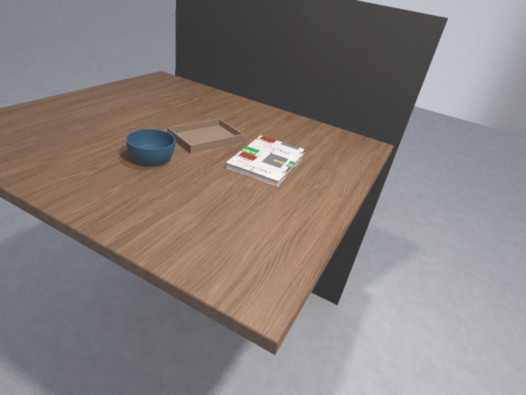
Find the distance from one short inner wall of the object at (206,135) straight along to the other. 17.2 cm
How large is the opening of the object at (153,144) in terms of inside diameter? 11.0 cm
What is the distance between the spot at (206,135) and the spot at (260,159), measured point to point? 20.6 cm
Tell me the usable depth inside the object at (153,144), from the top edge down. 5.1 cm
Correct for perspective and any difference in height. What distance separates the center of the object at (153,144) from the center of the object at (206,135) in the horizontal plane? 19.6 cm
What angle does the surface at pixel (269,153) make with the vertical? 90°
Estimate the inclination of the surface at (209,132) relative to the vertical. 90°
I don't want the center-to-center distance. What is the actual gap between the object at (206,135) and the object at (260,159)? 3.4 cm
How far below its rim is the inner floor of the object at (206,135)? 1.9 cm
